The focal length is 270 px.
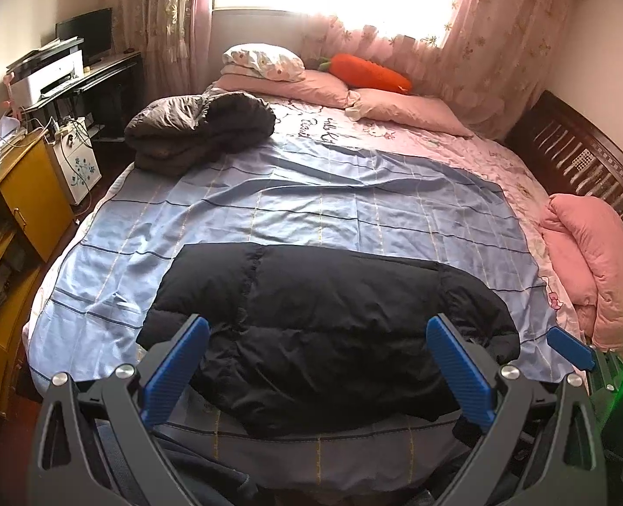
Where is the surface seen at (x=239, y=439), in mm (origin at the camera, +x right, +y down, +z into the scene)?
(-114, 297, 338)

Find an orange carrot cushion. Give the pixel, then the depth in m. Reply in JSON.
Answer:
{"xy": [370, 71], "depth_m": 1.272}

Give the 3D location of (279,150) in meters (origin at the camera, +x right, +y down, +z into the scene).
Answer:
(-0.107, -0.343, 0.847)

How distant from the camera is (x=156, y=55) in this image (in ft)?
3.79

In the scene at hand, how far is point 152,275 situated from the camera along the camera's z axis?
489 mm

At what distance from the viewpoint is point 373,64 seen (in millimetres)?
1287

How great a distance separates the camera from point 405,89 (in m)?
1.34

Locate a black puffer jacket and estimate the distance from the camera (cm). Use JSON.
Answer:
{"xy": [329, 328], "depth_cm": 34.8}

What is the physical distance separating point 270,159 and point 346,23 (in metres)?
1.16

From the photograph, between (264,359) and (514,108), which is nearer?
(264,359)

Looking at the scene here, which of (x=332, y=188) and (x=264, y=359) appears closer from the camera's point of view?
(x=264, y=359)

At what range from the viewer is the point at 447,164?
1.02 meters

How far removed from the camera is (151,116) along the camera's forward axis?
617mm

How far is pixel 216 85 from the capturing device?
116.1 centimetres

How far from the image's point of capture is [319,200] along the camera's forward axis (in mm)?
727

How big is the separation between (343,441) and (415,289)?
28.0 cm

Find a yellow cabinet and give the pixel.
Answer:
(7, 224)

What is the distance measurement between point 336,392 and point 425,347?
145 mm

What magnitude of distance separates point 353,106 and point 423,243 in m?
0.88

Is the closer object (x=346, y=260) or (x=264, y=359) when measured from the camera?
(x=264, y=359)
